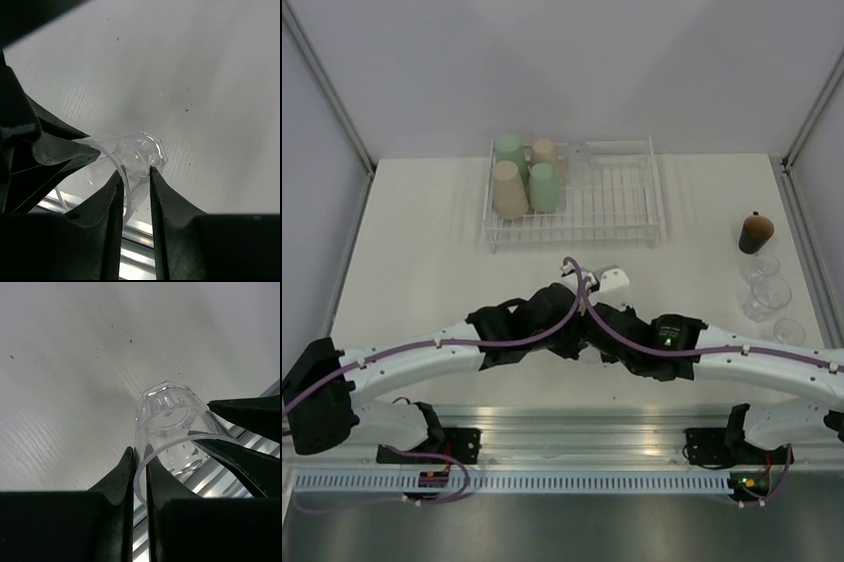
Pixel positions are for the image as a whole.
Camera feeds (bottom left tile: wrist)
Query: Using depth, how far is pixel x=30, y=340 from pixel x=157, y=372? (in metres)
Result: I get 0.138 m.
Query: Tell me the distance from the viewpoint to pixel x=260, y=389. (in metres)
Result: I'd estimate 0.309 m.
Query: How far away does pixel x=241, y=346 sit from the point where this was shot? (in metres)
Result: About 0.293 m from the camera.
Query: Estimate the camera's range to pixel x=157, y=372. (in metres)
Result: Its depth is about 0.266 m.
Query: Depth estimate for pixel x=77, y=368, please. (in metres)
Result: Its depth is about 0.241 m.
Query: What's the depth of pixel x=30, y=340 in this frame? (in metres)
Result: That's 0.226 m.
Query: Could you work out the distance between pixel x=260, y=389 and pixel x=241, y=346? (in metres)
Result: 0.065 m
